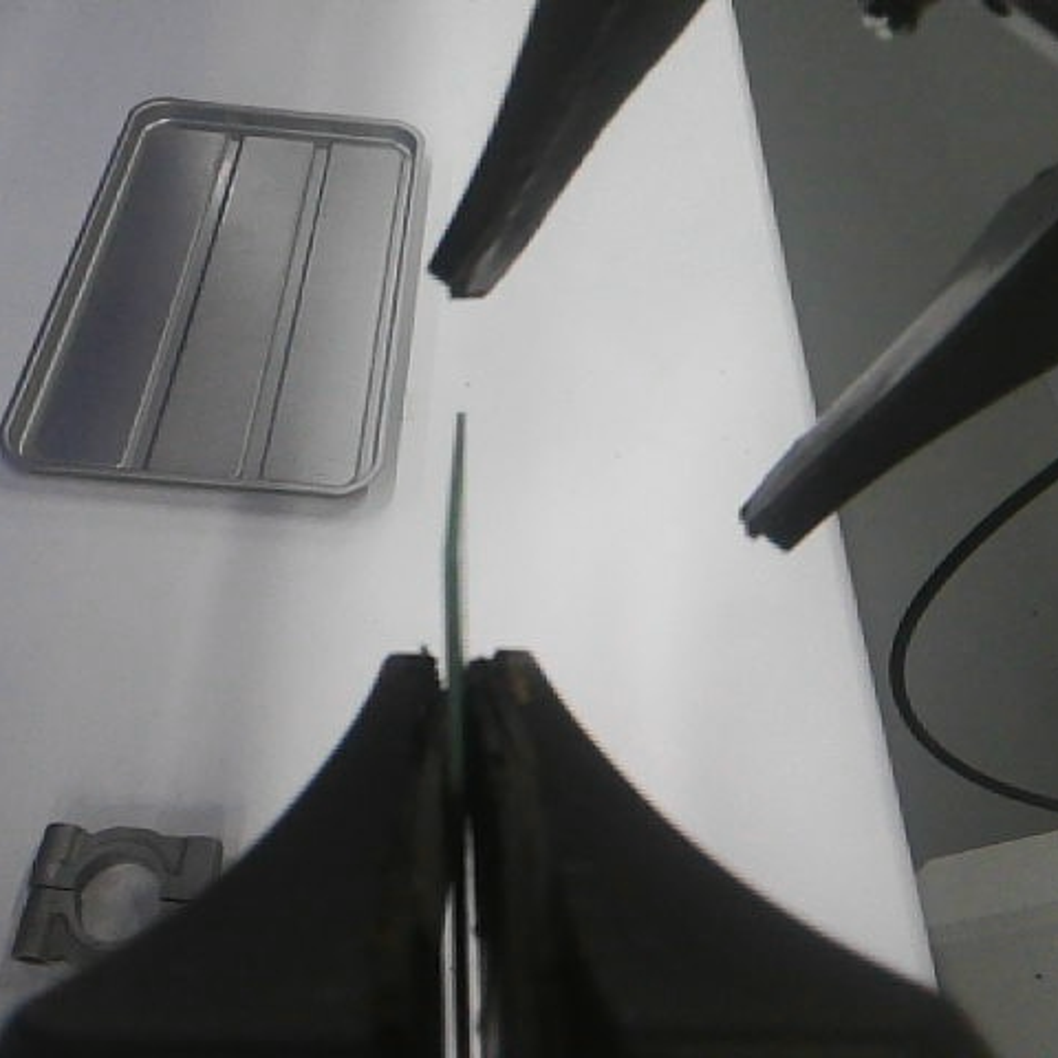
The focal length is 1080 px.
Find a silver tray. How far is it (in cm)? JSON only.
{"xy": [228, 325], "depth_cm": 46.4}
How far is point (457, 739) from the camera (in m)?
0.12
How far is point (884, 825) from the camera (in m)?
0.35
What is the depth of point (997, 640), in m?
1.17
